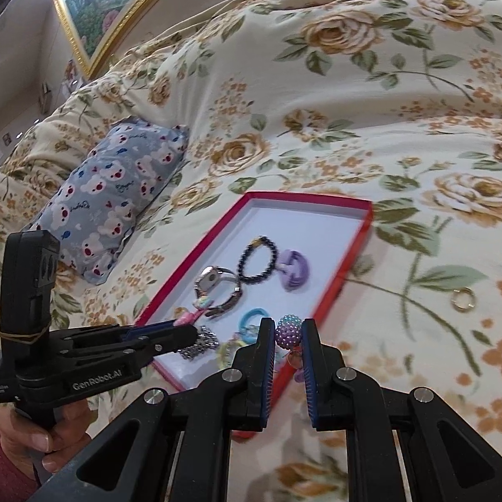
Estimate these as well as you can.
> Suppose the purple bow and the purple beaded ball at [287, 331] traded spots. Would the purple bow then be nearer the camera than the purple beaded ball? Format: JSON
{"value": "yes"}
> A rope from the camera is just long enough to reach the purple bow. Would it reach the purple beaded ball too? Format: JSON
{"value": "yes"}
> Hooking the blue bear-print pillow at [96, 207] and towing it leftward across the picture would take it which way, away from the centre or toward the centre? Format: JSON
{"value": "away from the centre"}
